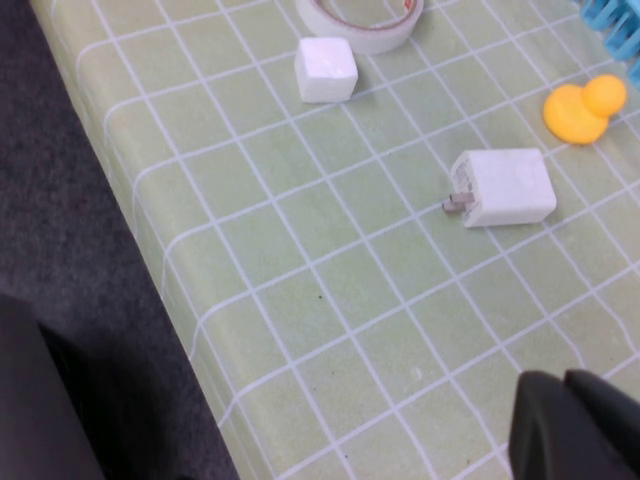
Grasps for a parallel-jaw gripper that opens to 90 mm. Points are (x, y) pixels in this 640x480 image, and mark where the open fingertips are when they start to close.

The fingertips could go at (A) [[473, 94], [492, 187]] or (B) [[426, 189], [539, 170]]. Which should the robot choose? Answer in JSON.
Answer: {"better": "B", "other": "finger_hits_object"}

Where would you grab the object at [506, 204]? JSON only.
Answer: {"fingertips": [[469, 149], [481, 245]]}

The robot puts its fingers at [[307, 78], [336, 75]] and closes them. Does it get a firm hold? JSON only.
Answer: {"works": false, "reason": "too_narrow"}

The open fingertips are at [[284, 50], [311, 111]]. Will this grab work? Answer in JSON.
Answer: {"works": true}

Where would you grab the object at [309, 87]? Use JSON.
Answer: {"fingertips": [[280, 80], [362, 74]]}

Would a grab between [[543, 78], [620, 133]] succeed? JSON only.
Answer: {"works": true}

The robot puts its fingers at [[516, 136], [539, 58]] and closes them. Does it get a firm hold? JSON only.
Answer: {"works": false, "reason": "misses"}

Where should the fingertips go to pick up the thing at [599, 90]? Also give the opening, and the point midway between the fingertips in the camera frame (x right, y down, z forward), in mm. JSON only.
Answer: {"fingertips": [[527, 91], [624, 132]], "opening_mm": 75, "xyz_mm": [185, -95, 428]}

